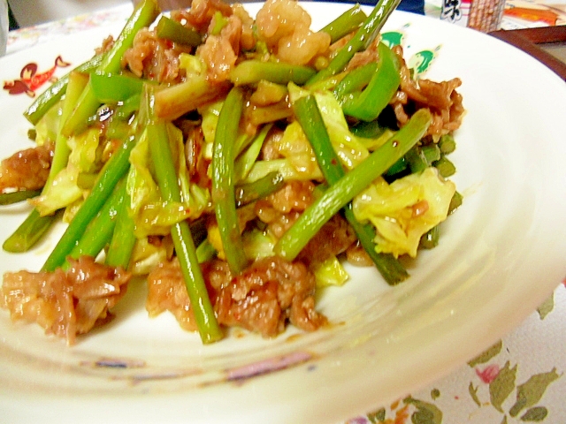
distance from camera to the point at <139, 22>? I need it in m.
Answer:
Approximately 0.254 m.
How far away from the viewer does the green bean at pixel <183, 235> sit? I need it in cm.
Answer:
About 22.0 cm.
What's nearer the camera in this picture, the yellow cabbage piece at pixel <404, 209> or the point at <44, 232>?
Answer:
The yellow cabbage piece at pixel <404, 209> is closest.
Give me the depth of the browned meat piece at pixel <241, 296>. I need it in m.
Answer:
The browned meat piece at pixel <241, 296> sits about 0.214 m away.
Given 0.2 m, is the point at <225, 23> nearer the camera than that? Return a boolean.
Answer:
false
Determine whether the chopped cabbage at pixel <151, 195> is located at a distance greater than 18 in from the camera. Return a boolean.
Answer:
false
